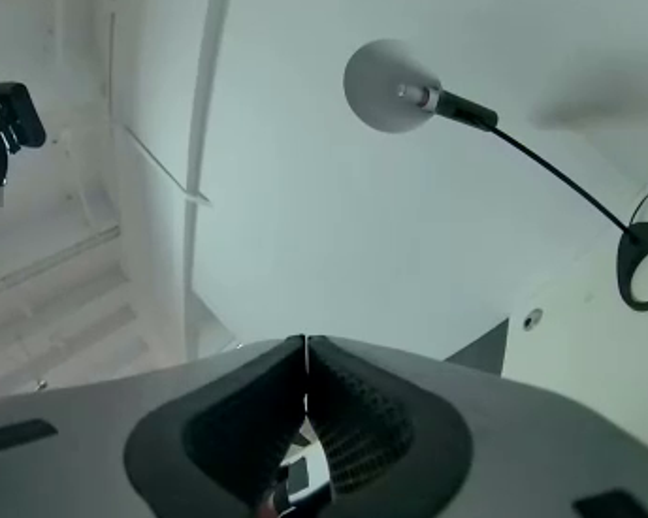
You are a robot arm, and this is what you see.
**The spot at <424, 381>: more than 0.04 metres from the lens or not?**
Yes.

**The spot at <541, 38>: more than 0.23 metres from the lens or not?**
Yes.

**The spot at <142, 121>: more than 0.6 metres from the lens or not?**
Yes.

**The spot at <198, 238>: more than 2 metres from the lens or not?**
No.

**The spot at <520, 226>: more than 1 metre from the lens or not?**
No.

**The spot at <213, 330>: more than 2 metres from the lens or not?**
Yes.

